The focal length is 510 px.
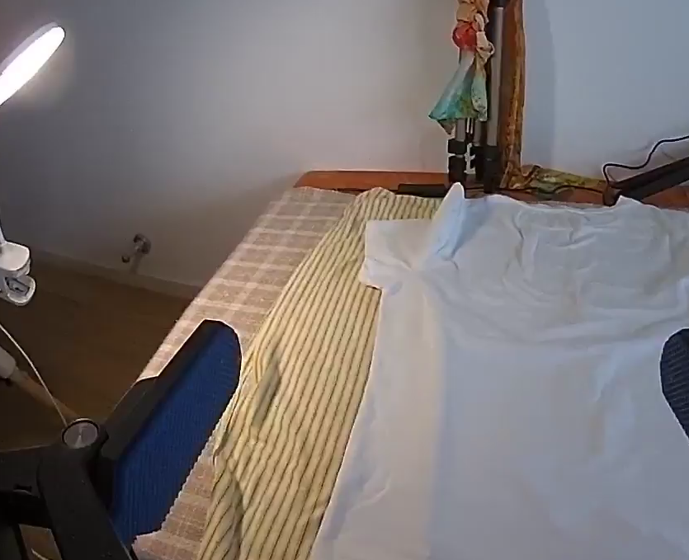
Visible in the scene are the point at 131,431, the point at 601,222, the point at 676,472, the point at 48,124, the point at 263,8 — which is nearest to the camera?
the point at 131,431

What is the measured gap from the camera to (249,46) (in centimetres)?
74.1

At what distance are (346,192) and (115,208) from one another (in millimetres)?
595

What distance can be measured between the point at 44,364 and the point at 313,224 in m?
0.70

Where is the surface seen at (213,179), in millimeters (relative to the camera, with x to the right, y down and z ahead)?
(-246, -176, 907)

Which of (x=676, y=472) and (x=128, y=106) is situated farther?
(x=128, y=106)

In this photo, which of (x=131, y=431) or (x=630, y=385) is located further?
(x=630, y=385)

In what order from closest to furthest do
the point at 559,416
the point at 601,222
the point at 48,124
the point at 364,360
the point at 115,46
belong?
the point at 559,416
the point at 364,360
the point at 601,222
the point at 115,46
the point at 48,124

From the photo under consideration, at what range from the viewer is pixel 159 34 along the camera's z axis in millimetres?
780

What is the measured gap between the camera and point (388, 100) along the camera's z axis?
721mm

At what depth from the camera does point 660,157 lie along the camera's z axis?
631 mm

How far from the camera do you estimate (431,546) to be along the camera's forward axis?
0.31m

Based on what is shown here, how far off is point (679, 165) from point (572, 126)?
0.17 m

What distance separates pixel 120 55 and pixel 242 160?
0.32 metres

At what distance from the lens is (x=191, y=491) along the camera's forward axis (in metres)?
0.38

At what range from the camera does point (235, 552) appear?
0.33m

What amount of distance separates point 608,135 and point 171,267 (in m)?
0.90

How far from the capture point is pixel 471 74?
60.1 centimetres

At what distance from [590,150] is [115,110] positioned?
87.5cm

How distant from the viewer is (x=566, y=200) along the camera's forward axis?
0.65 m

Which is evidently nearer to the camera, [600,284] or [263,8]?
[600,284]

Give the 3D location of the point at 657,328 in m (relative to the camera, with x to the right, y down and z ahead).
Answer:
(0.294, 0.058, 0.421)

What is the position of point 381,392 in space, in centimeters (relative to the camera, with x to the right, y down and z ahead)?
(3.0, 9.9, 43.6)
